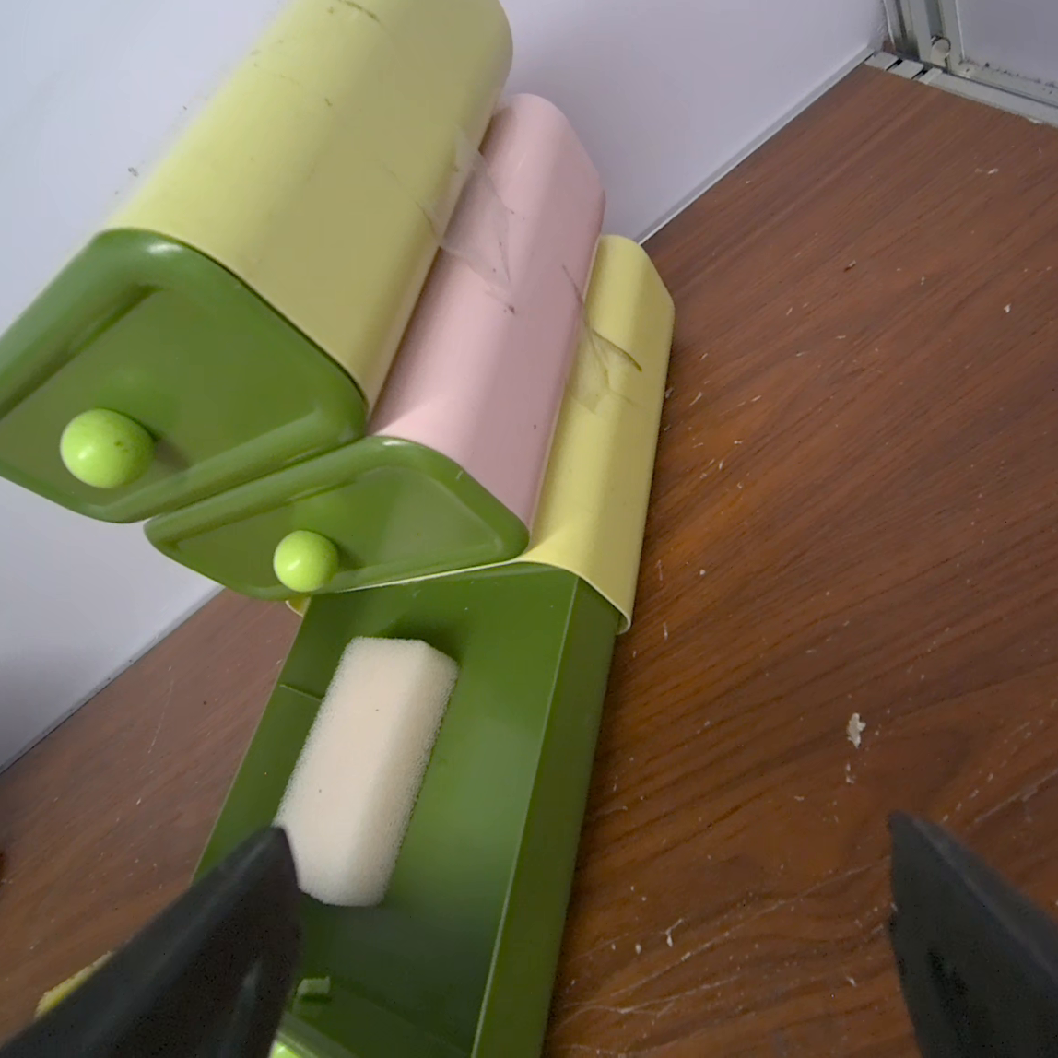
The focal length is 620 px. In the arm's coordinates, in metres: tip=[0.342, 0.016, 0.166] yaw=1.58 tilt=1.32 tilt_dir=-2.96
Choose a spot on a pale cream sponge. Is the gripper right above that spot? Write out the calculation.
Pale cream sponge: at (368, 748)
Spot straight below the gripper: (848, 1017)
Offset right in the picture ≈ -0.196 m
Offset up in the picture ≈ 0.111 m
Picture right, in the arm's axes = (cos(yaw), sin(yaw)) = (cos(1.58), sin(1.58)) = (-0.009, 1.000)
Picture up, in the arm's axes = (-sin(yaw), cos(yaw)) = (-1.000, -0.009)
Move = offset right · picture right + offset up · picture up = -0.196 · (-0.009, 1.000) + 0.111 · (-1.000, -0.009) = (-0.109, -0.197) m
Target = tip + move = (0.342, 0.016) + (-0.109, -0.197) = (0.233, -0.181) m
Length of the move = √((-0.109)² + (-0.197)²) = 0.225 m
Lined up (within 0.02 m)? 0.225 ≥ 0.02, so no
